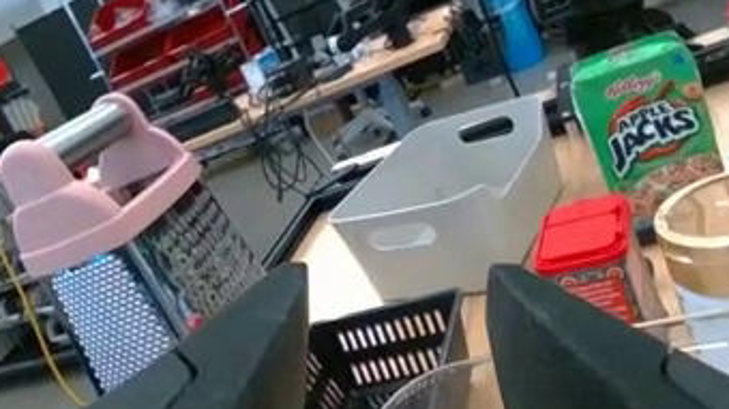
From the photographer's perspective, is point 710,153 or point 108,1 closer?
point 710,153

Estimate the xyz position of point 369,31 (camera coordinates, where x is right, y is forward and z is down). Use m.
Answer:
(0.015, 2.202, -0.555)

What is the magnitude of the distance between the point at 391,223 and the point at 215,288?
0.154 m

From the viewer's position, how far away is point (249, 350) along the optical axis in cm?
7.5

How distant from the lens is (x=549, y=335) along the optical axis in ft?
0.270

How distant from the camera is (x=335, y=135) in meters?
3.885

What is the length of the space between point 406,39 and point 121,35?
11.047 ft

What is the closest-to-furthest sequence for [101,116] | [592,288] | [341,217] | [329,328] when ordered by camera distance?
[592,288] → [101,116] → [329,328] → [341,217]

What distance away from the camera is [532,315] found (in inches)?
3.43

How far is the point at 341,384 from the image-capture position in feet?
1.498

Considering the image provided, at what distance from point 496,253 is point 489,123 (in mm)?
189

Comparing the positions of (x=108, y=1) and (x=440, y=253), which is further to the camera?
(x=108, y=1)

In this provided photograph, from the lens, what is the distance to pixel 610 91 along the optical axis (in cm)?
46.7

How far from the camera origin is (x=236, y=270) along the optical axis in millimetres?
444

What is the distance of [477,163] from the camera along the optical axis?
678 mm

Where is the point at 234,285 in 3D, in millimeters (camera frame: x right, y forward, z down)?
(-82, 435, 51)

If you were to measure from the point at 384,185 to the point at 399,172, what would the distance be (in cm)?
3.0

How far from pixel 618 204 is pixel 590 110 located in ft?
0.388

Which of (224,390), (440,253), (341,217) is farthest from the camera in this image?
(341,217)

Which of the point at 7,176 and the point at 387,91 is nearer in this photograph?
the point at 7,176

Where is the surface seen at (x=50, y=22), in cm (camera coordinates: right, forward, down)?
(-229.3, 491.0, -132.8)

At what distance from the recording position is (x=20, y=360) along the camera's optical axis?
3.058 m

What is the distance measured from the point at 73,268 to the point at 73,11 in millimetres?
5115
